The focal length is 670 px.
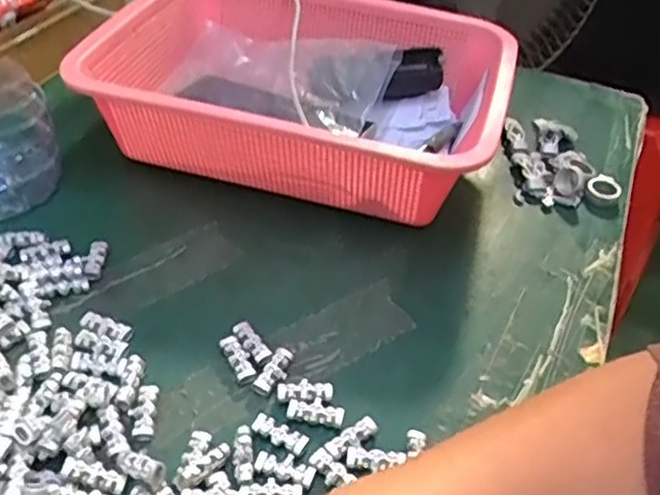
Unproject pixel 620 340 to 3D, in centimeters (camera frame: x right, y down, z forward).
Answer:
(63.0, 20.1, 144.4)

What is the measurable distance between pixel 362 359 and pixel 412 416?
0.049 metres

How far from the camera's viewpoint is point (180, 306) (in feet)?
1.359

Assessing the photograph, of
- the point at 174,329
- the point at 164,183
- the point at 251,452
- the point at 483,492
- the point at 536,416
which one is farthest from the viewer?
the point at 164,183

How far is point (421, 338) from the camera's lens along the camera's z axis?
1.351 ft

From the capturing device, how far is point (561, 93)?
0.624 meters

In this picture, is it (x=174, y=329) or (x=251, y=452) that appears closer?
(x=251, y=452)

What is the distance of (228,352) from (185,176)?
0.562 ft

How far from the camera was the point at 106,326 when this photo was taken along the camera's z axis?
0.391m

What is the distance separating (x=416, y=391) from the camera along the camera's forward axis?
37.5cm

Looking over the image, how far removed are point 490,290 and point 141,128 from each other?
0.262m

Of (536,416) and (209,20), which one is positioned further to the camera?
(209,20)

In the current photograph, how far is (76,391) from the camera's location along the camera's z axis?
1.167ft

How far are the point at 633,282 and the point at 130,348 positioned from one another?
1.157m

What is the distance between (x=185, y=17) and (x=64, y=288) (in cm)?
28.1

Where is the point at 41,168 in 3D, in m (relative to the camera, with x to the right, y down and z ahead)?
(-0.203, -0.056, 0.477)

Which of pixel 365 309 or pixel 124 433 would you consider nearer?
pixel 124 433

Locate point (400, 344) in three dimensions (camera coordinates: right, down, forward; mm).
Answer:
(43, 59, 406)

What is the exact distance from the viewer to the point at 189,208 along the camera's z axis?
0.482 meters

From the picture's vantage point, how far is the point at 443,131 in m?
0.535

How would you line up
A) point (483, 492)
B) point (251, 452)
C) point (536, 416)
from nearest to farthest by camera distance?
point (483, 492) < point (536, 416) < point (251, 452)

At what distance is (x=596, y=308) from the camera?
0.436 meters

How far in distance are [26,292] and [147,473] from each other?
0.482 ft
